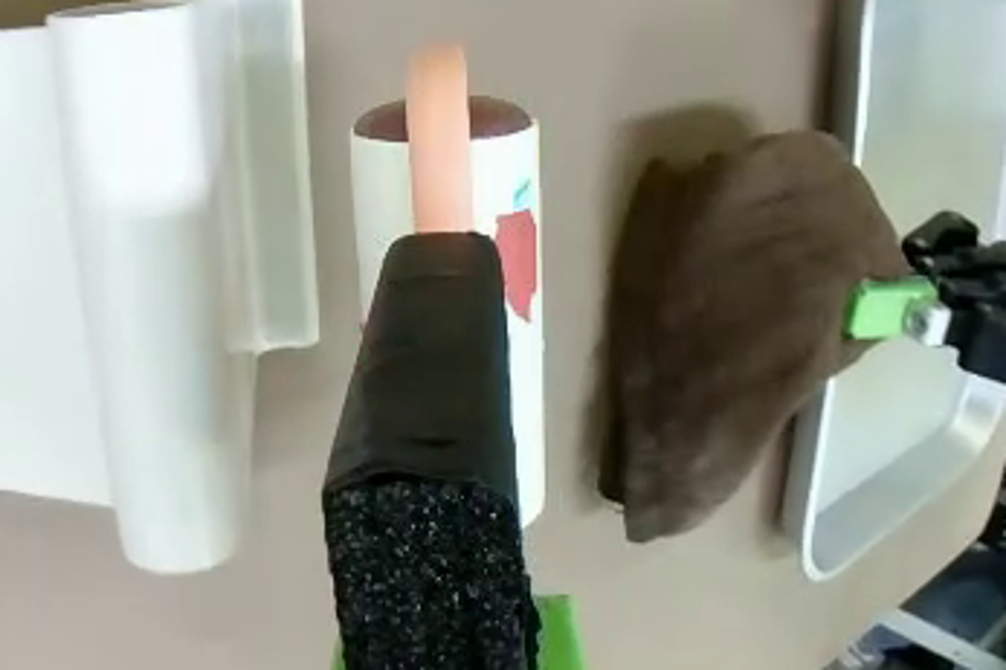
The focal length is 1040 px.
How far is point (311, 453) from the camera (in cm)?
33.6
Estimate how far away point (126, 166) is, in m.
0.169
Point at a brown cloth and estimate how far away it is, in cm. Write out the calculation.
Location: (746, 250)
Edges: (622, 237), (802, 402)
Span in pixels = sqrt((802 - 622)^2 + (402 - 237)^2) = 244 px
True span: about 9.7 cm
Depth = focal length * true span / span in pixels = 1040 * 9.7 / 244 = 41.3 cm
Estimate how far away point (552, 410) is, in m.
0.409
